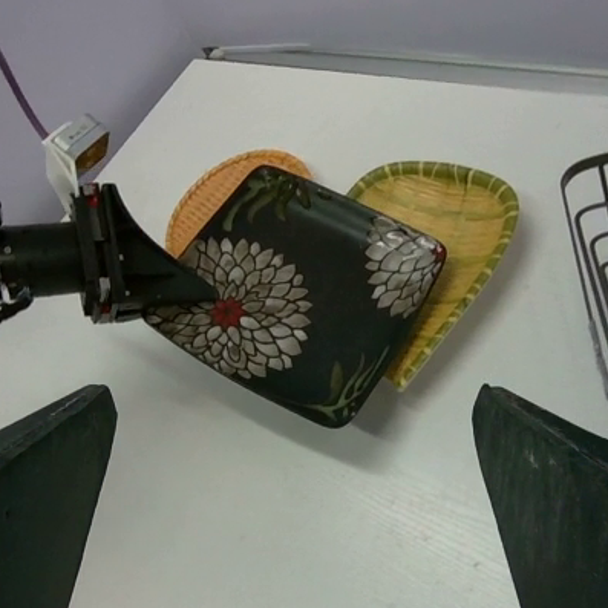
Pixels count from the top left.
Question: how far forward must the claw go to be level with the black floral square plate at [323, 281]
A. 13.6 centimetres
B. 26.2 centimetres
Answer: B

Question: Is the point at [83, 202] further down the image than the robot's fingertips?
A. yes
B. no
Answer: B

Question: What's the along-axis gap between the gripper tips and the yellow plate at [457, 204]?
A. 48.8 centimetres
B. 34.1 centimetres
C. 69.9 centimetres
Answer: B

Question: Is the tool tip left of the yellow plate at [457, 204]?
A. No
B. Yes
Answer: B

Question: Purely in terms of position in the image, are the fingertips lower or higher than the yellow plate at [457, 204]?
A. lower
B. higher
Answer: A

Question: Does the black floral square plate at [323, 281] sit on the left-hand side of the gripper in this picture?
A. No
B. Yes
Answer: A

